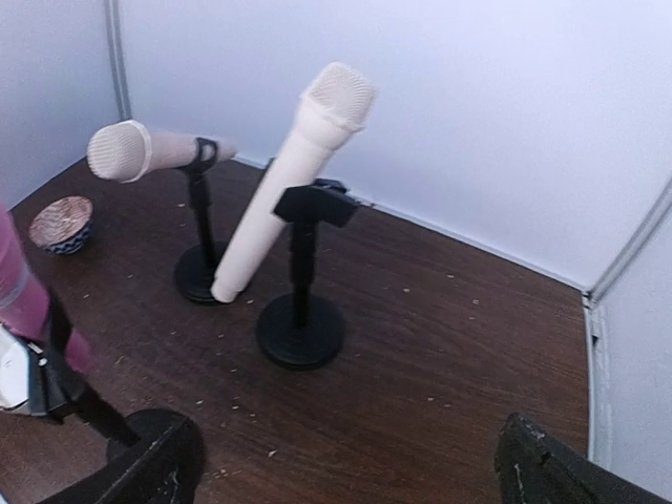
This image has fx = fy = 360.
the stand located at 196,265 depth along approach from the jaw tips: 37cm
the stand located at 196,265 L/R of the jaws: left
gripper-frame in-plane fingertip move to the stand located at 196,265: 21cm left; 13cm down
